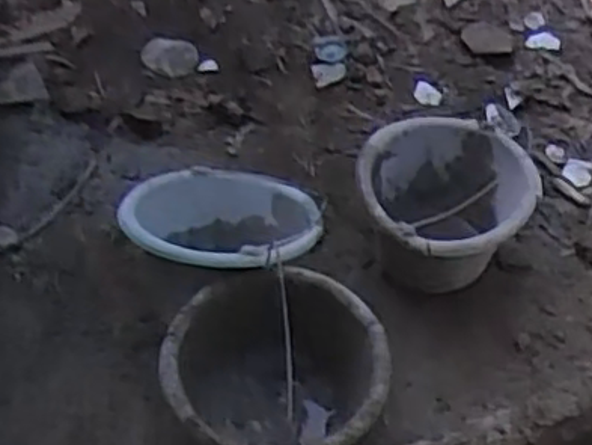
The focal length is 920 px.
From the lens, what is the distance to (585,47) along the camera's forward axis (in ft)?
5.356

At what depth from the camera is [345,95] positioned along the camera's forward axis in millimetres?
1590

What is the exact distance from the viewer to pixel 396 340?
1.222m

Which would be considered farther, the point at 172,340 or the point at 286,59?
the point at 286,59

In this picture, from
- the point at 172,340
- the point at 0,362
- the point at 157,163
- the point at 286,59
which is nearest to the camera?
the point at 172,340

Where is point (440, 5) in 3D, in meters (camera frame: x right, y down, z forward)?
(0.271, -0.406, 1.721)

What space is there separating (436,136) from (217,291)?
40.9cm

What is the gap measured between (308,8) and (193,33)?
22.9 centimetres

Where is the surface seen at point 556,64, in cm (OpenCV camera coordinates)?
(45.8, -27.8, 161.4)

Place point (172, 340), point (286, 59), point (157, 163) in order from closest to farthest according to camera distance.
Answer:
1. point (172, 340)
2. point (157, 163)
3. point (286, 59)

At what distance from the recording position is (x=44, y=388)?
1.223 metres

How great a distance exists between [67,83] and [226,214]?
1.614 ft

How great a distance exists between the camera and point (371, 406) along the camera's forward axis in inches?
39.85

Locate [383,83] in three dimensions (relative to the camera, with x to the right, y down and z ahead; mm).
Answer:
(152, -241, 1600)

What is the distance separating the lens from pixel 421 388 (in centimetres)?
119.6

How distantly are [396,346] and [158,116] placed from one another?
1.979 feet

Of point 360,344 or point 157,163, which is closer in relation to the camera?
point 360,344

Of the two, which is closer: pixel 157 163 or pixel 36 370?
pixel 36 370

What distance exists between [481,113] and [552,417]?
0.656 m

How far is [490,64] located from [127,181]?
0.664 meters

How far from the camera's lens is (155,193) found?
1282 millimetres

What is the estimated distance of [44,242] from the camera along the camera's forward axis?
1.379 metres

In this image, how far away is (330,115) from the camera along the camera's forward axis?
1.551m
